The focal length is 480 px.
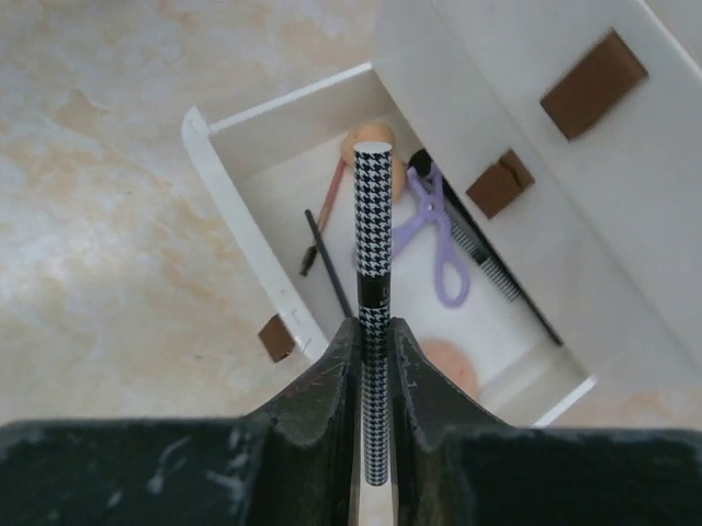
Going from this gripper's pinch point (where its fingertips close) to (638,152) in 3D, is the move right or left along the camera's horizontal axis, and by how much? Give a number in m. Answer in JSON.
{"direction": "right", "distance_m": 0.096}

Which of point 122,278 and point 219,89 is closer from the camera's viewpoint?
point 122,278

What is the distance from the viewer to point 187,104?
360mm

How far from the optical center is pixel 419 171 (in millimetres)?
350

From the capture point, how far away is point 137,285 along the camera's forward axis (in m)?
0.316

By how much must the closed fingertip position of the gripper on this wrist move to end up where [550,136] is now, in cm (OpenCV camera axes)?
(7.6, -7.5, 4.7)

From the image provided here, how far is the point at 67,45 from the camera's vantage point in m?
0.361

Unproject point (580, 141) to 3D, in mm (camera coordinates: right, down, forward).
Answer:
(92, -49, 183)

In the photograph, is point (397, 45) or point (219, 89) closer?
point (397, 45)

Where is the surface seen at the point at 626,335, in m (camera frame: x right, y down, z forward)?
(0.132, 0.035, 0.216)

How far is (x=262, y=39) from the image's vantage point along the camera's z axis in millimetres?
388

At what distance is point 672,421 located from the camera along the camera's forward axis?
13.35 inches

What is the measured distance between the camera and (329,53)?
394mm

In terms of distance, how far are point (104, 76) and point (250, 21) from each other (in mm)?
119

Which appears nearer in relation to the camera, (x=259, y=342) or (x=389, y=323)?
(x=389, y=323)

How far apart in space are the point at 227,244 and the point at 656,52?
0.268 meters

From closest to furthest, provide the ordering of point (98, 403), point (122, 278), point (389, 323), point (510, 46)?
point (389, 323)
point (510, 46)
point (98, 403)
point (122, 278)

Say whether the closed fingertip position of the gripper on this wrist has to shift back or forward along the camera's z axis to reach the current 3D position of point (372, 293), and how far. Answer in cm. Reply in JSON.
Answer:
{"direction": "back", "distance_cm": 2.7}

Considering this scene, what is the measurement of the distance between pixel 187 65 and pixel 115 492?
15.41 inches

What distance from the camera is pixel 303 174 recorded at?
346 millimetres

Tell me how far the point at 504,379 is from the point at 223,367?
18.8cm

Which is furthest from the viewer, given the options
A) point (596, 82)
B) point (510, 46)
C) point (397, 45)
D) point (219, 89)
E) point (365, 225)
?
point (219, 89)

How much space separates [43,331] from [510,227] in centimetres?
28.2

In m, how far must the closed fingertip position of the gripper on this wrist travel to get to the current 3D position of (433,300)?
0.188

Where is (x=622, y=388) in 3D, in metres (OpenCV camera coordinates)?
(0.146, 0.068, 0.242)

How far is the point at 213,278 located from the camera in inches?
12.76

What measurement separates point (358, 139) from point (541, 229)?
0.466 feet
